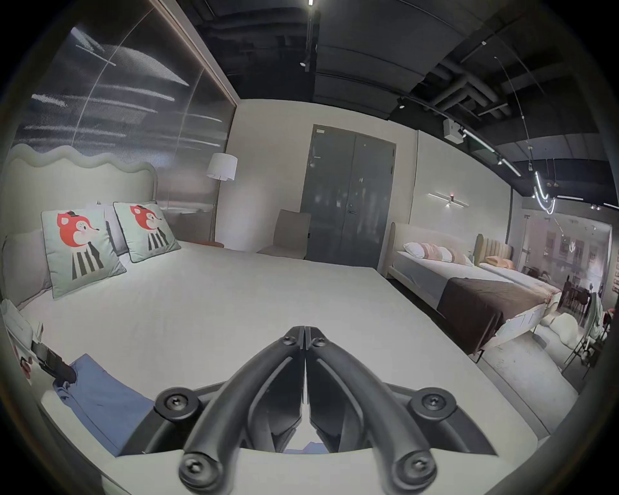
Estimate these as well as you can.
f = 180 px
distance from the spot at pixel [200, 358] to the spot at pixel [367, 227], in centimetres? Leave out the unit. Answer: 290
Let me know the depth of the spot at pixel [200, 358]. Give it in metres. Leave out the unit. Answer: 0.32
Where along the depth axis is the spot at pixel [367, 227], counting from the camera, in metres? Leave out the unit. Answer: 2.90
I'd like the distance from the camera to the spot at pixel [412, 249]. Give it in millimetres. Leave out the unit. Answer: 2495
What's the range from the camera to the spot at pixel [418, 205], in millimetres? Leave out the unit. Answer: 2808
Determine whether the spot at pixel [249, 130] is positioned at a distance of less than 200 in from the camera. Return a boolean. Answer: true
